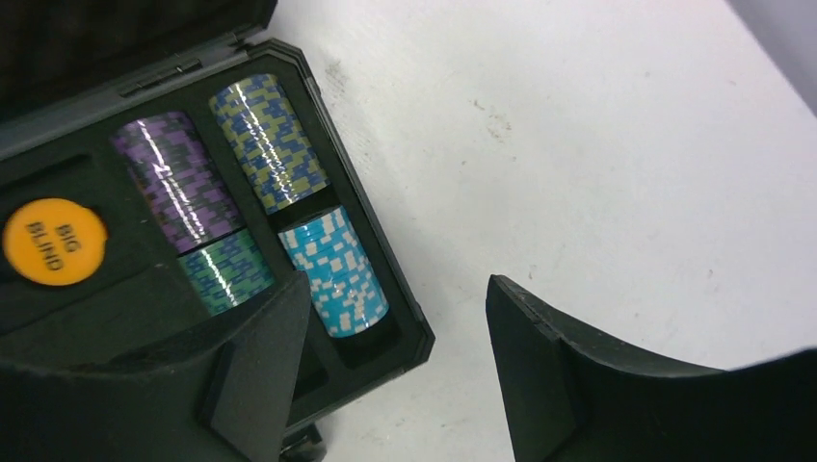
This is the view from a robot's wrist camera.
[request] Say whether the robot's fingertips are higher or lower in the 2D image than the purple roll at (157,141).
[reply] lower
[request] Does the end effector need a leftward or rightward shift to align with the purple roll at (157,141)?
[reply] left
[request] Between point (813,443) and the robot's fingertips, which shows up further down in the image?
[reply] point (813,443)
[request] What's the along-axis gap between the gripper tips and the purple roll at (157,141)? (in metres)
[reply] 0.082 m
